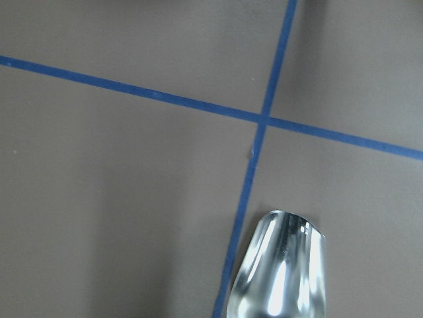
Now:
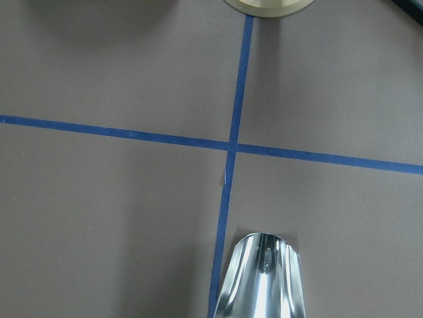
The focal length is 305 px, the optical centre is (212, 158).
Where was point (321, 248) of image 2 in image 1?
[342, 232]
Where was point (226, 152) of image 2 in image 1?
[256, 124]
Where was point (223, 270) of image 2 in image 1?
[240, 246]
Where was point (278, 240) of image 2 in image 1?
[303, 221]
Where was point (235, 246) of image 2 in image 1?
[258, 222]
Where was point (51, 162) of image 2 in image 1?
[62, 116]
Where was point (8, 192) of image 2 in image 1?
[10, 144]
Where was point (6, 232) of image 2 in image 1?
[4, 188]
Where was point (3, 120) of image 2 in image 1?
[9, 63]
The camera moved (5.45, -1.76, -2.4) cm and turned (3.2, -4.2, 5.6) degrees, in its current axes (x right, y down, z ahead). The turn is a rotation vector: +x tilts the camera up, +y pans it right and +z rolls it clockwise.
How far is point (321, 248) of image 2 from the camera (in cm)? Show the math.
Match in image 1: (342, 232)
Lens distortion: small
Without the rotation = (342, 232) rotated by (-3.2, 4.2, -5.6) degrees = (379, 238)
Parallax in x = 379 − 321 = 58 px
Pixels from centre = 379 − 212 = 167 px
Depth = (focal length × move right − pixels from centre × move ahead) / parallax = (305 × 5.45 − 167 × (-2.4)) / 58 = (1662.25 − (-400.8)) / 58 = 2063.05 / 58 = 35.6 cm
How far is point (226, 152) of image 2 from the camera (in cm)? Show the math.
Match in image 1: (256, 124)
Lens distortion: small
Without the rotation = (256, 124) rotated by (-3.2, 4.2, -5.6) degrees = (276, 136)
Parallax in x = 276 − 226 = 50 px
Pixels from centre = 276 − 212 = 64 px
Depth = (focal length × move right − pixels from centre × move ahead) / parallax = (305 × 5.45 − 64 × (-2.4)) / 50 = (1662.25 − (-153.6)) / 50 = 1815.85 / 50 = 36.3 cm
